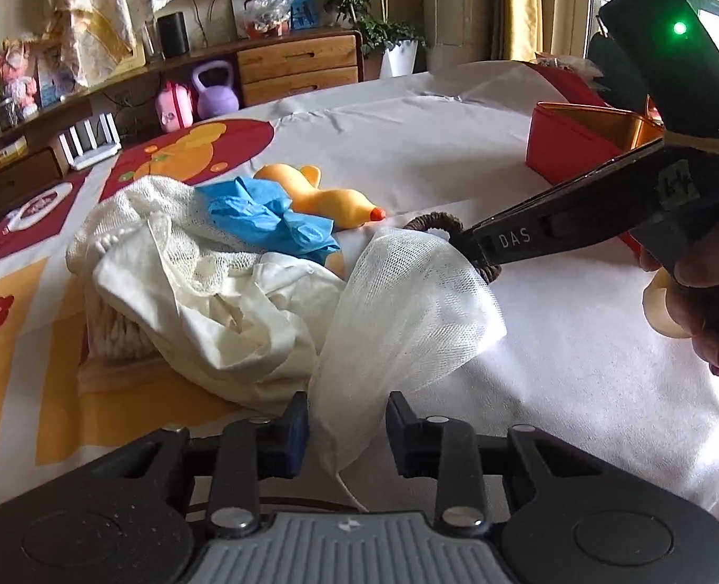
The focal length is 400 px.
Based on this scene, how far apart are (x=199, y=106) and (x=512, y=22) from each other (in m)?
1.315

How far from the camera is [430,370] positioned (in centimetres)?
13.3

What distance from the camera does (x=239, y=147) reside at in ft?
1.305

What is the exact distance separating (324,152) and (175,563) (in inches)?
14.69

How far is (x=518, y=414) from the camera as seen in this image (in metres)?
0.161

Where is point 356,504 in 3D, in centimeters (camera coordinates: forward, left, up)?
(13.6, 0.1, -8.1)

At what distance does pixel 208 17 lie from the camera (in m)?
1.356

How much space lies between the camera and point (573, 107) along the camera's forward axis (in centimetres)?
32.4

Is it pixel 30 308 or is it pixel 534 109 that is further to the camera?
pixel 534 109

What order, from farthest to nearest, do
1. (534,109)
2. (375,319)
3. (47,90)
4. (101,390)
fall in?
(47,90)
(534,109)
(101,390)
(375,319)

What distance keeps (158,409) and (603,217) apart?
201 mm

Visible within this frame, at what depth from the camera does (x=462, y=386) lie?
0.173m

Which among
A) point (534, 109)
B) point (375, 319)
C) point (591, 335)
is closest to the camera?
point (375, 319)

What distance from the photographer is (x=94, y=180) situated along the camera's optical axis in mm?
388

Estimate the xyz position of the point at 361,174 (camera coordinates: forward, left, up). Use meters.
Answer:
(0.332, -0.002, 0.102)

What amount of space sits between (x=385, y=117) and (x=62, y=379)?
0.422 metres

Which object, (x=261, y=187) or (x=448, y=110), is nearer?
(x=261, y=187)

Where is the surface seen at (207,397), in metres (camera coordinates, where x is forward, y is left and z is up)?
(0.172, 0.072, -0.050)

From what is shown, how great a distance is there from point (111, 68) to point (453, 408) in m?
1.813

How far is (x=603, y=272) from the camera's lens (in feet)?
0.748

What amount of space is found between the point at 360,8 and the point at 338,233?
1.654 metres

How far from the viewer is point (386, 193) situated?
1.003ft

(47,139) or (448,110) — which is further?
(47,139)
